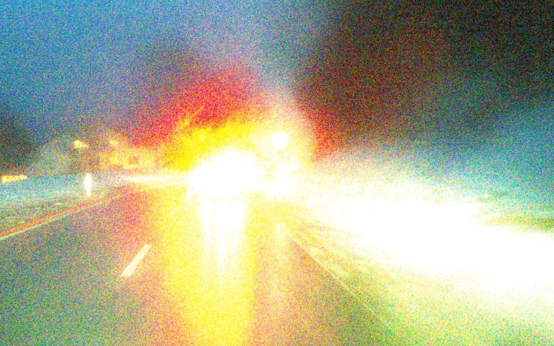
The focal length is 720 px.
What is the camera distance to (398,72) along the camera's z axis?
28.6m

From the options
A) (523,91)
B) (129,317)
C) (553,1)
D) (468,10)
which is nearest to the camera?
(129,317)

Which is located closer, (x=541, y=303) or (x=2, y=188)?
(x=541, y=303)

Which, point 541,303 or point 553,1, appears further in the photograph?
point 553,1

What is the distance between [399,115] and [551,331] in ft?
55.7

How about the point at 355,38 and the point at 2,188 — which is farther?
the point at 355,38

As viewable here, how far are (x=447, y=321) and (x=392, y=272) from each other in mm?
3046

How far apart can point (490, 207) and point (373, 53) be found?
18667mm

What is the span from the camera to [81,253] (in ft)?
39.8

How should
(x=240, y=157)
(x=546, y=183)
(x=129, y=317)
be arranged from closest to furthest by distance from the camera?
1. (x=129, y=317)
2. (x=546, y=183)
3. (x=240, y=157)

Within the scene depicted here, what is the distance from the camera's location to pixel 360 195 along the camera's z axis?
67.0 ft

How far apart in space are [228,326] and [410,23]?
54.6 feet

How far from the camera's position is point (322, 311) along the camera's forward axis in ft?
25.3

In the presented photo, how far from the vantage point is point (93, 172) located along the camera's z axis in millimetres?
29052

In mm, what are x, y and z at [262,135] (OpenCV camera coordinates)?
(-653, -1545, 31297)

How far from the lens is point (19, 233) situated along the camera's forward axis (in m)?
15.1

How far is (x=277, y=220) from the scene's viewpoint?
3149cm

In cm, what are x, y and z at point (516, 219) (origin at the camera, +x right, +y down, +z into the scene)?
(331, 61, 1021)

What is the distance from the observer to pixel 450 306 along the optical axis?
25.4 ft

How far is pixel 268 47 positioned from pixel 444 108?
12339mm

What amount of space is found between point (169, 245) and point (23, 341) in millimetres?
7232

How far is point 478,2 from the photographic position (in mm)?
18927

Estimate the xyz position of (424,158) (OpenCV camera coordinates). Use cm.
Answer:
(354, -33, 1759)
